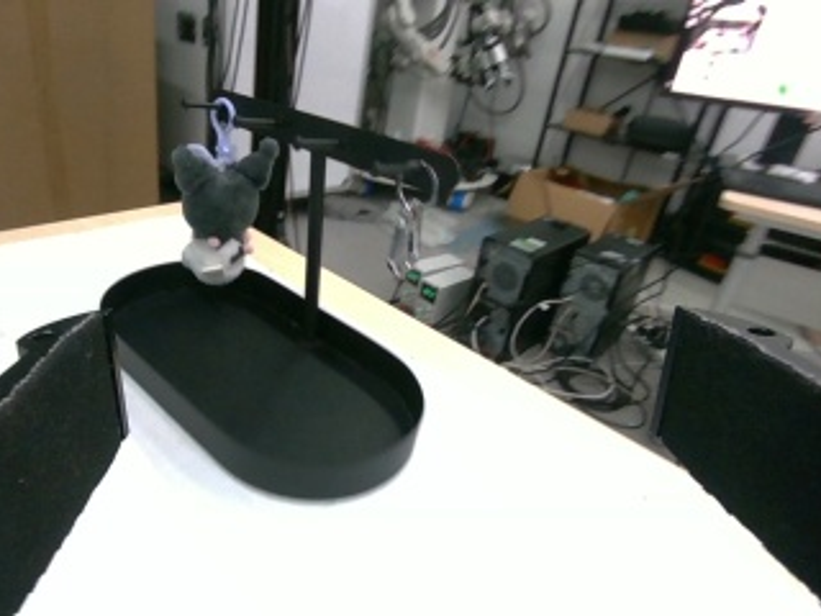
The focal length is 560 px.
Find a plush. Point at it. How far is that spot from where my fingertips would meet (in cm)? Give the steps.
Where the fingertips would meet: pixel (372, 339), depth ≈ 11.2 cm
Plush: pixel (221, 186), depth ≈ 45.3 cm
Forward = object depth - fingertip depth = 45.3 - 11.2 = 34.1 cm
Right of the fingertips ≈ -9.5 cm
Down from the fingertips ≈ -10.5 cm
Distance = sqrt(forward^2 + right^2 + down^2) = sqrt(34.1^2 + (-9.5)^2 + (-10.5)^2) = 36.9 cm
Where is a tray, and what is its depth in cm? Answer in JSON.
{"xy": [293, 399], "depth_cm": 41.8}
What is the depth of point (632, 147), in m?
2.67
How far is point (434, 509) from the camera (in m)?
0.34
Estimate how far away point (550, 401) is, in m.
0.48
